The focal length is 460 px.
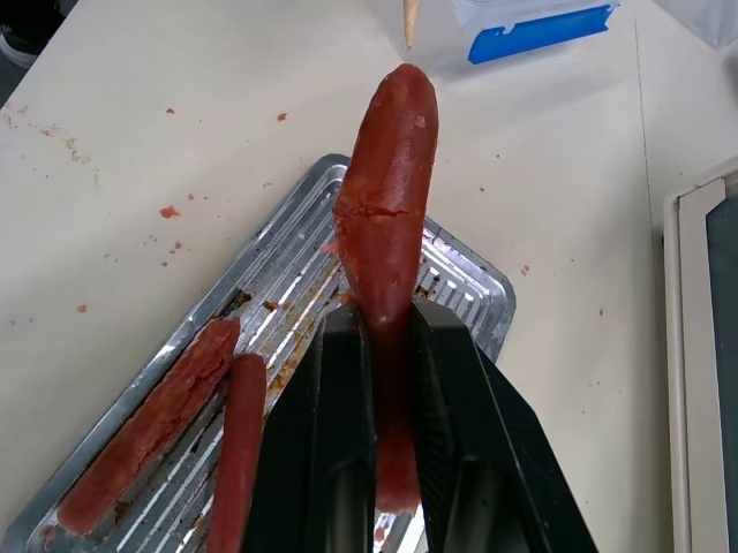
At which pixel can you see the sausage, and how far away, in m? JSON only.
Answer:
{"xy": [388, 196], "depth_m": 0.087}

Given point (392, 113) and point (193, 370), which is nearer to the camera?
point (392, 113)

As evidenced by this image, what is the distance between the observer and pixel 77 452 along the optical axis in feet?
0.55

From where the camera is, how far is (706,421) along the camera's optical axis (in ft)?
0.79

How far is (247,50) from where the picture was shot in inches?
10.50

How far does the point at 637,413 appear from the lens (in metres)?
0.27

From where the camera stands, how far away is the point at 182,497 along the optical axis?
0.18m

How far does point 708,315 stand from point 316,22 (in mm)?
296

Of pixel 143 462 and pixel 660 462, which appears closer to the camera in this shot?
pixel 143 462

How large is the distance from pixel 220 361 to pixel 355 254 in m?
0.12

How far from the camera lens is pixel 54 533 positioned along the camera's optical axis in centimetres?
16.0

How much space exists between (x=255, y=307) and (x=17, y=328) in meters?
0.09

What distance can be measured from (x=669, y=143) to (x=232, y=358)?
0.40 metres

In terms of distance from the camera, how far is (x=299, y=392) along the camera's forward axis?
6.8 centimetres

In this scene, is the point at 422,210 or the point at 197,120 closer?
the point at 422,210

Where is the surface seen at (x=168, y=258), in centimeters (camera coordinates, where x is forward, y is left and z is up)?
(21.0, 9.0, 0.8)

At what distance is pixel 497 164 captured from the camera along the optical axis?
306mm

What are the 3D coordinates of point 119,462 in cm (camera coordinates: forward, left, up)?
(16.3, 8.8, -6.7)
